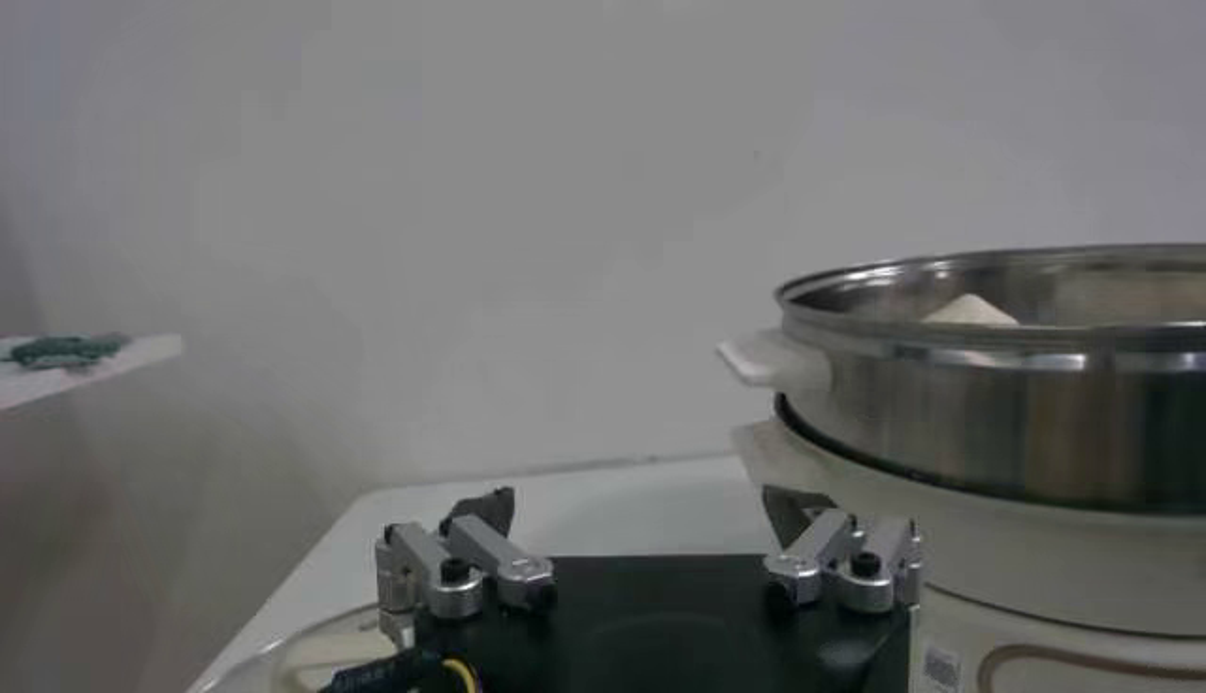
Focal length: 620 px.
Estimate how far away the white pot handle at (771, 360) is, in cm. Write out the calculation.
True size ≈ 5.8 cm
Opposite edges: (724, 360), (828, 360)
Size in the image = 828 - 724 = 104 px
Distance from the camera = focal length * true size / size in the image = 620 * 5.8 / 104 = 34.6 cm
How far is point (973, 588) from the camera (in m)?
0.28
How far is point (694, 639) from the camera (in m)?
0.14
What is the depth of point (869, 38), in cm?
61.0
